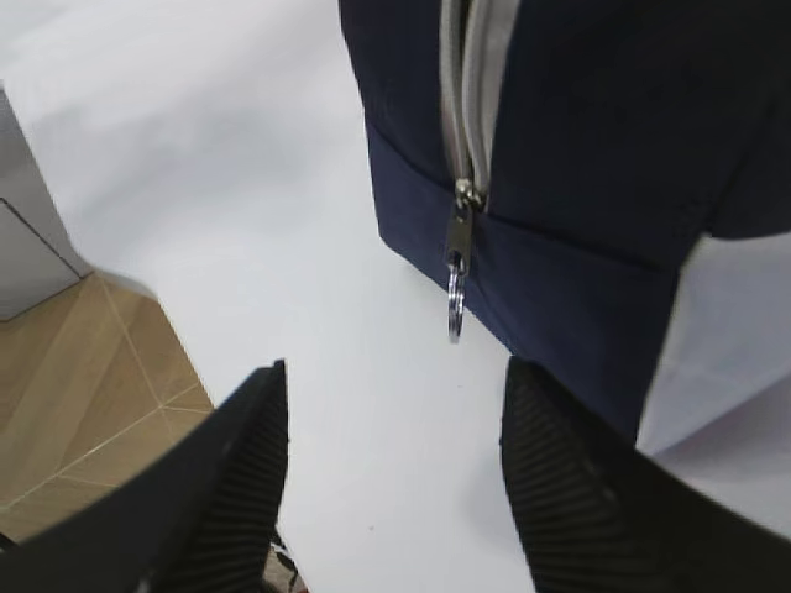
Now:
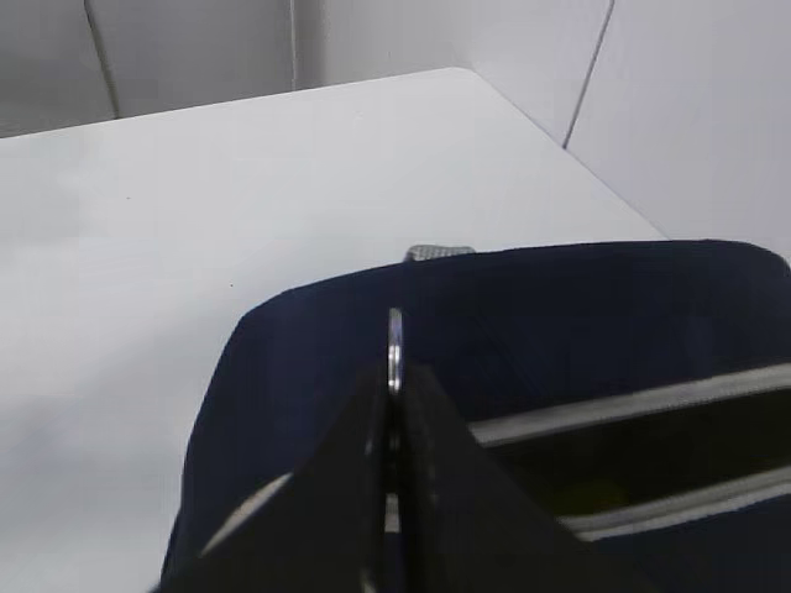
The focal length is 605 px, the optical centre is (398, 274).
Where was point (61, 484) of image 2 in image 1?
[218, 166]
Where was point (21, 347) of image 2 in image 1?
[135, 83]
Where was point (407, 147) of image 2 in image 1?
out of view
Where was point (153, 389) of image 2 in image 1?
[277, 81]
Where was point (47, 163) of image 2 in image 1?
out of view
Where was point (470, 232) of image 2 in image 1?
out of view
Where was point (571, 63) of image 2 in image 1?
out of view
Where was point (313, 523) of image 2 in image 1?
on the gripper
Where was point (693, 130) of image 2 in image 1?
out of view
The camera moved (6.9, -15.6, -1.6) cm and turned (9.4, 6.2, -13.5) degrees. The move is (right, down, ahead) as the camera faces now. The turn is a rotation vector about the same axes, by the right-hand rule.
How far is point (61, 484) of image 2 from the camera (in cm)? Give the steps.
In image 1: (218, 166)
Lens distortion: small
Without the rotation = (218, 166) rotated by (-9.4, -6.2, 13.5) degrees = (169, 216)
Shift in y = 216 - 484 = -268 px
Pixels from centre = 216 - 274 = -58 px
Depth = (focal length * move down - pixels from centre * move ahead) / shift = (605 * (-15.6) - (-58) * (-1.6)) / (-268) = (-9438 - 92.8) / (-268) = -9530.8 / (-268) = 35.6 cm
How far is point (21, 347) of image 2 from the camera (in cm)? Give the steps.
In image 1: (135, 83)
Lens distortion: small
Without the rotation = (135, 83) rotated by (-9.4, -6.2, 13.5) degrees = (110, 117)
Shift in y = 117 - 347 = -230 px
Pixels from centre = 117 - 274 = -157 px
Depth = (focal length * move down - pixels from centre * move ahead) / shift = (605 * (-15.6) - (-157) * (-1.6)) / (-230) = (-9438 - 251.2) / (-230) = -9689.2 / (-230) = 42.1 cm
